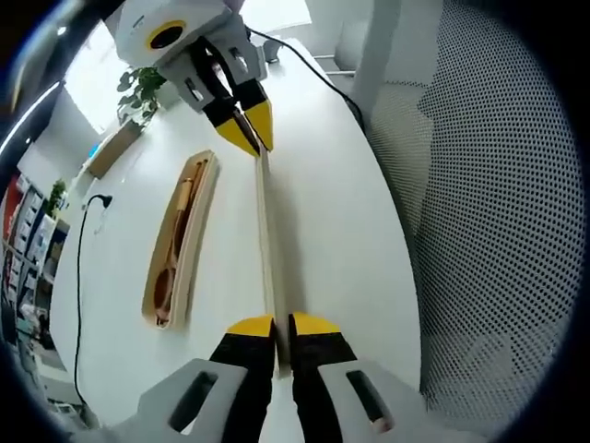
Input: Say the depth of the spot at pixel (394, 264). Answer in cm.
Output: Roughly 14 centimeters.
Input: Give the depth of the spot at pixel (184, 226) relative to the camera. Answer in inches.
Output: Its depth is about 8 inches.
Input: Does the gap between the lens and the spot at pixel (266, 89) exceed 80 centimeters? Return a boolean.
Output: False
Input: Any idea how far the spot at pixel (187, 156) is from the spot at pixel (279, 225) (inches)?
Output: 10 inches or so.
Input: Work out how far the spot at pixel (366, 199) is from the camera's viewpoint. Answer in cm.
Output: Roughly 18 centimeters from the viewpoint.
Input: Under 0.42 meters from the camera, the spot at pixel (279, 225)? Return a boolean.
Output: True
